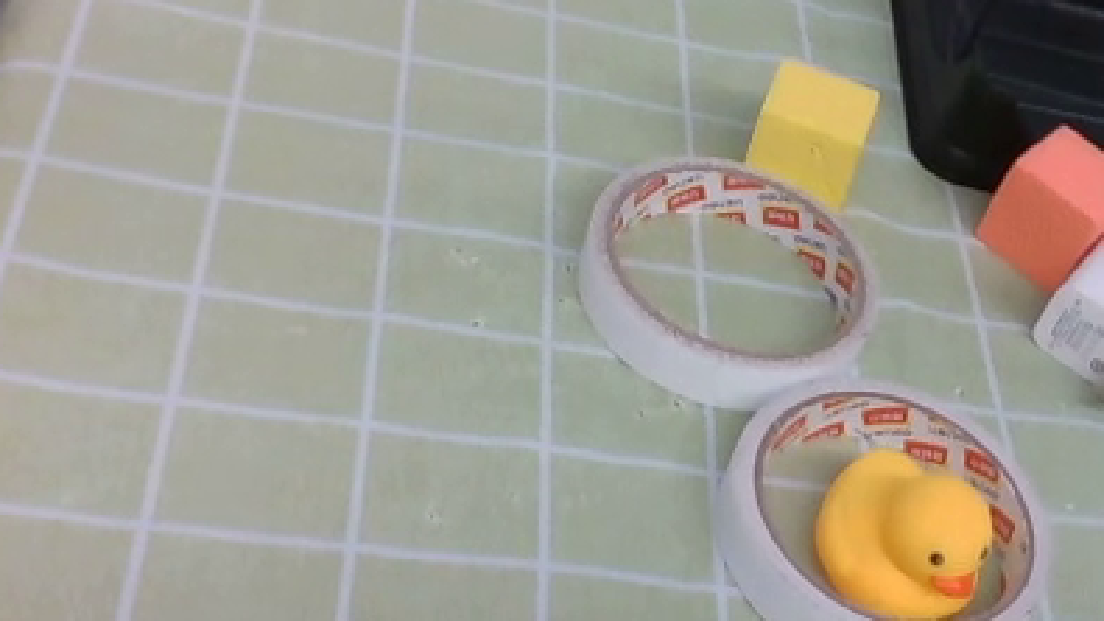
[request] Pick the nearer of the yellow duck at (901,530) and the orange cube at (1069,194). Answer in a sentence.
[reply] Of the yellow duck at (901,530) and the orange cube at (1069,194), the one in front from the camera's view is the yellow duck.
[request] Is the yellow duck at (901,530) small enough across to fit a 30 mm opening? Answer yes or no.
[reply] No.
[request] how far away is the yellow cube at (814,127) from the camera in this shot
Answer in a sentence.
[reply] The yellow cube at (814,127) has a depth from the camera of 540 mm.
[request] Could you tell me the width of the yellow cube at (814,127)? Answer in a sentence.
[reply] The yellow cube at (814,127) is approximately 34 mm in width.
